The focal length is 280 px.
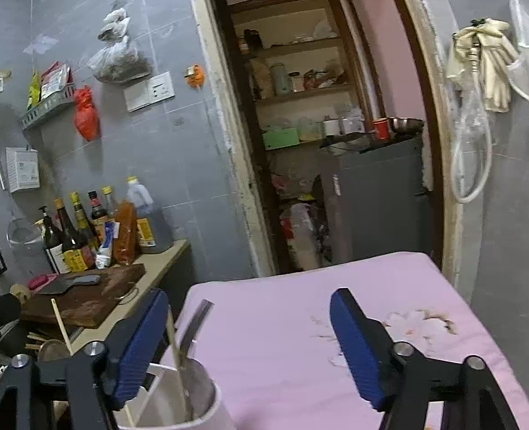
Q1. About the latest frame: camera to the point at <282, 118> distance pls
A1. It's 2070mm away.

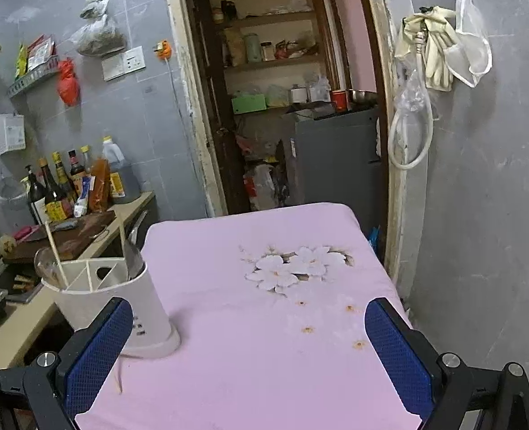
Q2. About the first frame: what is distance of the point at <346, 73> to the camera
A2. It's 1888mm away.

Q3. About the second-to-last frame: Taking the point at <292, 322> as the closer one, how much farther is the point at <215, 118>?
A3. Roughly 373mm.

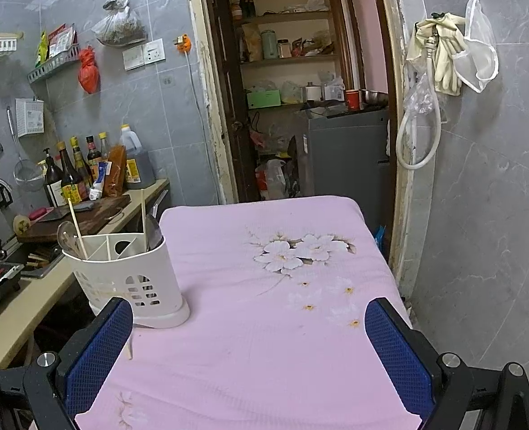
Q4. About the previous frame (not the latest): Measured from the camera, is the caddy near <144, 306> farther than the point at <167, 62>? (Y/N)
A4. N

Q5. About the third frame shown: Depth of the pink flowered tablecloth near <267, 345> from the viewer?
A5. The pink flowered tablecloth near <267, 345> sits about 322mm away.

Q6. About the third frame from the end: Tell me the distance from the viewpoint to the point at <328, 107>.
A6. Approximately 2031mm.

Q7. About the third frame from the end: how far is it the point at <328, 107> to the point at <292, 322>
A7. Somewhere around 1961mm.

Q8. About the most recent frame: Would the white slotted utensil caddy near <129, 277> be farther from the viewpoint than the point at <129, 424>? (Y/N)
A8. Y

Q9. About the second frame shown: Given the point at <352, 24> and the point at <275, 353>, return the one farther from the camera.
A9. The point at <352, 24> is more distant.

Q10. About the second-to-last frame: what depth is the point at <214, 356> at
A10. Approximately 318mm.

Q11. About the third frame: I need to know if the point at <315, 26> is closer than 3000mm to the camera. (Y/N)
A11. Y

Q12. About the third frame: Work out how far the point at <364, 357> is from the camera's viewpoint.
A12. I'd say 282mm.

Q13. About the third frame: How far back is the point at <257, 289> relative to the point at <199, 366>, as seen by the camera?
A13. Just about 126mm.

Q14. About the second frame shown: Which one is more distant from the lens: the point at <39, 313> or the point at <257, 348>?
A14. Probably the point at <39, 313>.

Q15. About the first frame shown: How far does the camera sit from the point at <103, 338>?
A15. The point at <103, 338> sits about 429mm away.

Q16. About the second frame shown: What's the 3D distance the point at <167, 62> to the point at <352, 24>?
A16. I get 1273mm.

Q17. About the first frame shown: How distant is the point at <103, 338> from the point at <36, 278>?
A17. It comes to 560mm.

